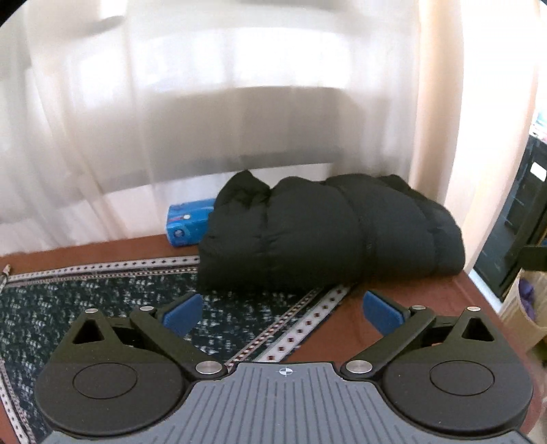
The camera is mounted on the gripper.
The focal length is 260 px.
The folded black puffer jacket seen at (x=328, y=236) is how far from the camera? Close to 367 mm.
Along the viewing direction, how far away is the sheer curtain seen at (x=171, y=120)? About 437 mm.
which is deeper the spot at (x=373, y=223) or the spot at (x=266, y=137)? The spot at (x=266, y=137) is further.
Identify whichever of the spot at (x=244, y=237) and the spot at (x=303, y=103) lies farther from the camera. That's the spot at (x=303, y=103).
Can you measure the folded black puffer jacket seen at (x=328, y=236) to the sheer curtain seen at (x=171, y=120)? Just about 379 mm.
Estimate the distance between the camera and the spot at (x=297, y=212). I'd estimate 382 mm.
